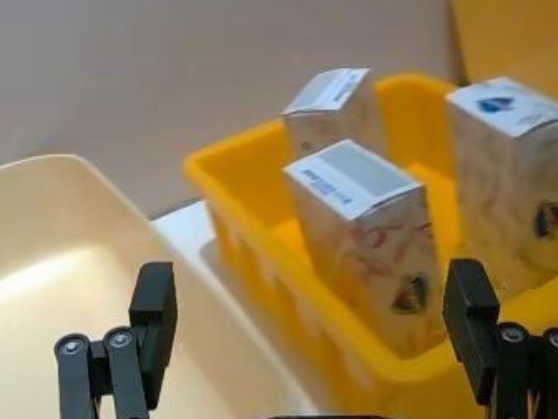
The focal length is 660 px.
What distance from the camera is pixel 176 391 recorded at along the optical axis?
33.6cm

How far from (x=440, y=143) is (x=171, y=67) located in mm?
198

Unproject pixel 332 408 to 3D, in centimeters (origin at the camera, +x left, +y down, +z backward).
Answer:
(-2.5, 9.0, -30.5)

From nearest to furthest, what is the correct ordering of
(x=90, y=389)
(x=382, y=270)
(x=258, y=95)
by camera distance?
(x=90, y=389), (x=382, y=270), (x=258, y=95)

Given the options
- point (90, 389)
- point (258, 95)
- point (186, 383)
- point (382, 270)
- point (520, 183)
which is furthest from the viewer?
point (258, 95)

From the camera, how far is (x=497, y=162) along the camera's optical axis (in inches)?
11.55

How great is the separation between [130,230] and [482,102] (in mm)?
201

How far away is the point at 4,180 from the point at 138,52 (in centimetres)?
12.5

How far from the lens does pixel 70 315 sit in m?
0.413

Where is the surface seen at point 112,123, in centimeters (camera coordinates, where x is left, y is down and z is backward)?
(11.9, -6.1, -46.4)

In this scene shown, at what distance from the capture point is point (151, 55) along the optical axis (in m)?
0.457

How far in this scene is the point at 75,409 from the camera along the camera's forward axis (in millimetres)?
150

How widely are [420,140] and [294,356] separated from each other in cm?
19.9

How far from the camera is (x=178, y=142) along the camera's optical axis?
49.3 centimetres

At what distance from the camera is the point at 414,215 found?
0.852 feet

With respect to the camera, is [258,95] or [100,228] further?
[258,95]

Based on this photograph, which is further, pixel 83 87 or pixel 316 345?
pixel 83 87

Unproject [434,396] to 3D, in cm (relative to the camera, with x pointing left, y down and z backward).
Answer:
(-5.3, 6.3, -22.7)

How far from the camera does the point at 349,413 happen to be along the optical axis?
29.6 cm

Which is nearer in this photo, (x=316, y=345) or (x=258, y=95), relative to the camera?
(x=316, y=345)

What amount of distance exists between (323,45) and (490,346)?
1.289ft

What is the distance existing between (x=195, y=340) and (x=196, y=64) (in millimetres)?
228

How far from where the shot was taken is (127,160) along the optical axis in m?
0.480
